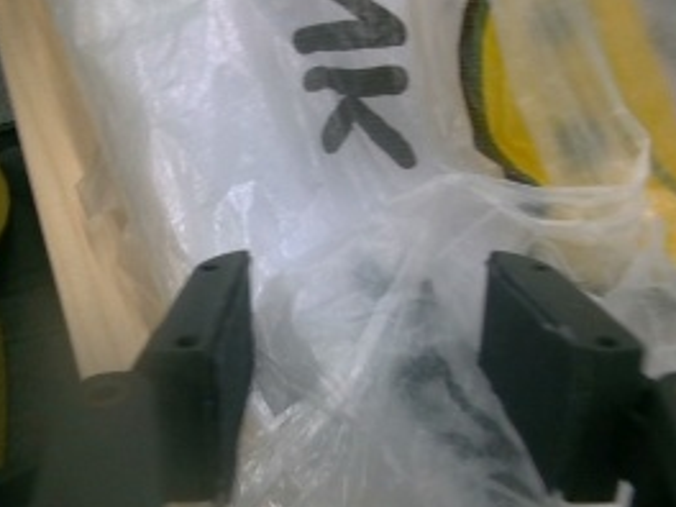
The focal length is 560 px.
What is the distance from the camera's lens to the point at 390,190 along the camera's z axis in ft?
0.43

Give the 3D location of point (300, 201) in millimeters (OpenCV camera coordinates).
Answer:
(-9, -12, 127)

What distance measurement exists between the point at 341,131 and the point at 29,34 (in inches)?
4.65

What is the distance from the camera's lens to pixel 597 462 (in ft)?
0.24

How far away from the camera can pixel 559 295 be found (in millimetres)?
83

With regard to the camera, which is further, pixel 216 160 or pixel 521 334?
pixel 216 160

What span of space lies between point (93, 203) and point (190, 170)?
0.124 ft

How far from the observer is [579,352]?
7.0 cm

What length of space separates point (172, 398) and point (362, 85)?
0.330 ft

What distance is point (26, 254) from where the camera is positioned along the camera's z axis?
0.679 feet

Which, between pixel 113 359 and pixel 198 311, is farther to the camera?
pixel 113 359

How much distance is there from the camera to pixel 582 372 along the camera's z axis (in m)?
0.07

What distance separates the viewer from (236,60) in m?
0.14

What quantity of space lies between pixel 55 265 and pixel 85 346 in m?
0.03

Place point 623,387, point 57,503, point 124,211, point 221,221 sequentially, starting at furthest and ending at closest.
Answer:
point 124,211
point 221,221
point 623,387
point 57,503

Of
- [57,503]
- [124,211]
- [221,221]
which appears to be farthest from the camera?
[124,211]

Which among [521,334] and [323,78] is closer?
[521,334]

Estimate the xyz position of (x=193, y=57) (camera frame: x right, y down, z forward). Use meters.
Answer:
(-0.038, -0.051, 0.144)

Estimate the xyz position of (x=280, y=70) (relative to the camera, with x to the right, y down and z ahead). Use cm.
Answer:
(-1.5, -4.7, 14.4)

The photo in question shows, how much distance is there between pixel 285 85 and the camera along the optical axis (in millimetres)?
142

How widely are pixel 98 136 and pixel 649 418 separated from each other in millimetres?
146

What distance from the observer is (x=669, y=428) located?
0.06m

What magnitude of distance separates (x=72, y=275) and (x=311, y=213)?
6.4cm
